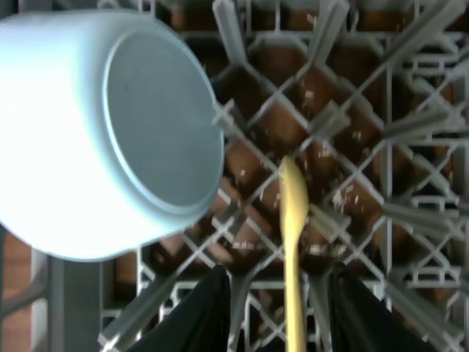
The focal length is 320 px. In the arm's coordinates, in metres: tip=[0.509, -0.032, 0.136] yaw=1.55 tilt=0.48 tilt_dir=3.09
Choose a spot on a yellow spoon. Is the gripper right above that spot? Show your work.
Yellow spoon: at (293, 205)
Going straight down, the gripper lands at: (270, 233)
Offset right in the image ≈ 0.014 m
Offset up in the image ≈ 0.021 m
Image right, in the arm's axes = (cos(yaw), sin(yaw)) = (cos(1.55), sin(1.55)) = (0.021, 1.000)
Image up, in the arm's axes = (-sin(yaw), cos(yaw)) = (-1.000, 0.021)
Move = offset right × image right + offset up × image up = 0.014 × (0.021, 1.000) + 0.021 × (-1.000, 0.021) = (-0.021, 0.014) m
New position = tip + move = (0.509, -0.032) + (-0.021, 0.014) = (0.488, -0.018) m
Length of the move = √((-0.021)² + 0.014²) = 0.025 m
Lined up (within 0.02 m)? 0.025 ≥ 0.02, so no
